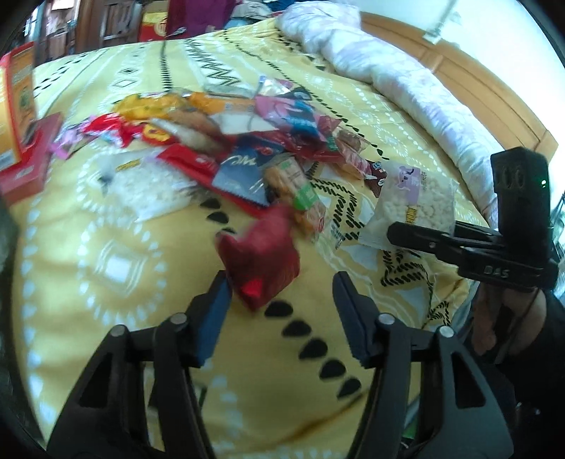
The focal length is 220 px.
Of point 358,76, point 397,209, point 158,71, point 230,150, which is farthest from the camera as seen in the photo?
point 358,76

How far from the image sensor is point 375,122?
0.446 m

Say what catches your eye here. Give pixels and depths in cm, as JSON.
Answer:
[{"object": "blurred small red packet", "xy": [260, 261], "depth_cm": 10.2}, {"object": "yellow patterned bedspread", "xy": [117, 289], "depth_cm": 10.8}]

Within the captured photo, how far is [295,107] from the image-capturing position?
0.720ft

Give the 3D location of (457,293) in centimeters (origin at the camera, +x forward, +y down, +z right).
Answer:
(20.5, 9.3, 23.9)

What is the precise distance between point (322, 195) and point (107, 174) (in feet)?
0.718

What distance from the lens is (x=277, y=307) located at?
0.444 ft

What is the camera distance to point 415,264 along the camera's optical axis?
0.597 ft

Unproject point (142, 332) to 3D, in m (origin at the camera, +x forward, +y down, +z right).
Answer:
(0.066, 0.043, -0.055)

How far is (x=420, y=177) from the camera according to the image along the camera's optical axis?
166mm

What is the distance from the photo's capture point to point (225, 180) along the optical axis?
0.170m

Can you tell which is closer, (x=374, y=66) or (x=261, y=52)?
(x=374, y=66)

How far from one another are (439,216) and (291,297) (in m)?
0.141

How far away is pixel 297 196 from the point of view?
18.2cm

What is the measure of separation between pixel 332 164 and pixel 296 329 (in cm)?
22.1

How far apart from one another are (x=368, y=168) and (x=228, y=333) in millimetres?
264

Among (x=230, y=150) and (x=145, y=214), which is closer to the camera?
(x=145, y=214)

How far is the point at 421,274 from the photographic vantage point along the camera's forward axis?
0.174 meters
